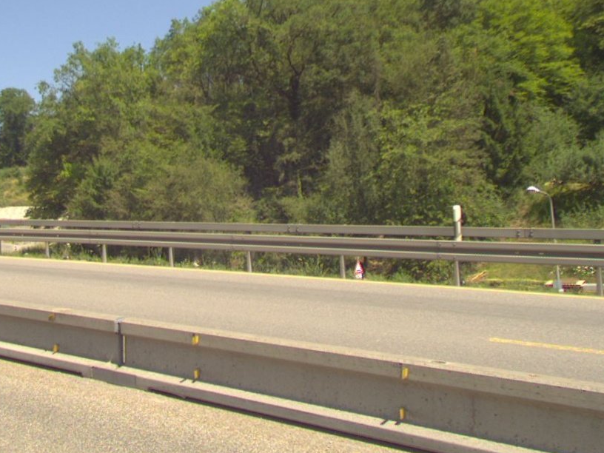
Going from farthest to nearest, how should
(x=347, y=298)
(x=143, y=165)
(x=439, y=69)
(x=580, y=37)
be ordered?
(x=580, y=37) > (x=143, y=165) > (x=439, y=69) > (x=347, y=298)

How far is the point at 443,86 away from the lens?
51.6 m

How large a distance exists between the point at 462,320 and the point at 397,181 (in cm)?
4034

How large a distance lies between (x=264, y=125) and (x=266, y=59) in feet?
33.0

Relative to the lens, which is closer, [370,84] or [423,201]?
[423,201]

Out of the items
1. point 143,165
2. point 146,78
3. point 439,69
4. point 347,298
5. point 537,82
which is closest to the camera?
point 347,298

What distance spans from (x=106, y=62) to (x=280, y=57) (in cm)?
2104

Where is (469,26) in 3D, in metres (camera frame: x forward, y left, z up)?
(65.24, -13.58, 16.31)

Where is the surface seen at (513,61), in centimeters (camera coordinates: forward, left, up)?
(6440, -1670, 1317)

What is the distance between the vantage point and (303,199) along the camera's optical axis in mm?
62336

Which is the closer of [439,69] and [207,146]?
[439,69]

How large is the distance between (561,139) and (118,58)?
136 feet

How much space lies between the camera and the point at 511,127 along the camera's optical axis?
54.7 metres

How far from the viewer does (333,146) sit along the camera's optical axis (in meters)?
52.9

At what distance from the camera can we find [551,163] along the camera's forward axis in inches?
2161

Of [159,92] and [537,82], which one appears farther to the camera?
[159,92]

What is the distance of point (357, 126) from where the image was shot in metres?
52.4

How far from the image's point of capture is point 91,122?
228ft

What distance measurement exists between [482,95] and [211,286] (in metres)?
46.2

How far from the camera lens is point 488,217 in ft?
171

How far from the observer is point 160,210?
54149mm

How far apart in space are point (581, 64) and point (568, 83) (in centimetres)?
551

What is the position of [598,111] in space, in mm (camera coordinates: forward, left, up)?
(64708, -22933, 9048)
